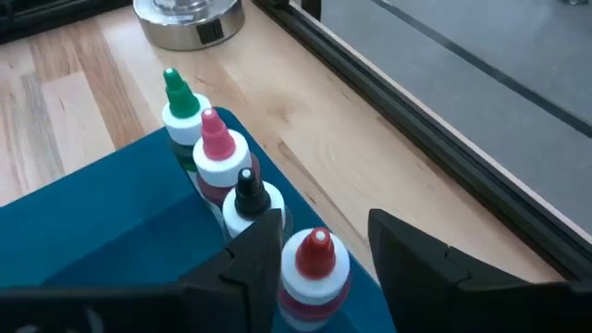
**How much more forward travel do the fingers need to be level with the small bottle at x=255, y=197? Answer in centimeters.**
Close to 1.0 cm.

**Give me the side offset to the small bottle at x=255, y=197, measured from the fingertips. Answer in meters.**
0.027 m left.

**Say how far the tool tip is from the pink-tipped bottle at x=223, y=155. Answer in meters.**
About 0.060 m.

